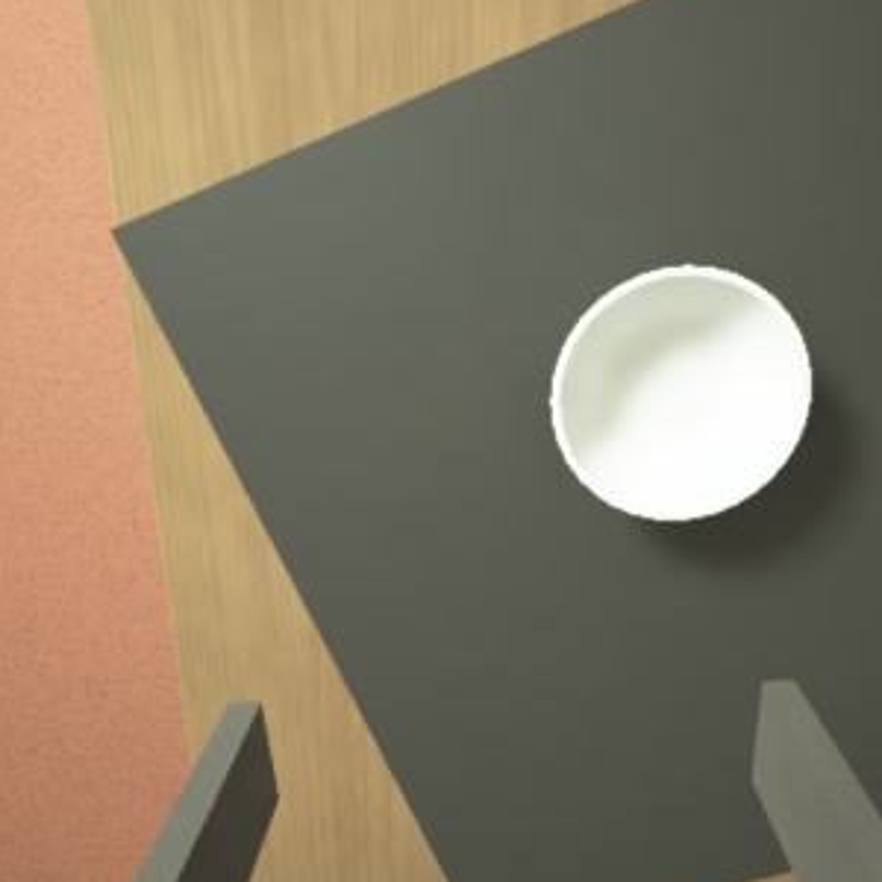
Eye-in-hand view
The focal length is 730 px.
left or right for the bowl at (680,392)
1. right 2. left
1
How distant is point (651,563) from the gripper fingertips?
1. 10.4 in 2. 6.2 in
1
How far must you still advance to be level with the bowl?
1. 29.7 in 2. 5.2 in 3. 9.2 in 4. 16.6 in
3
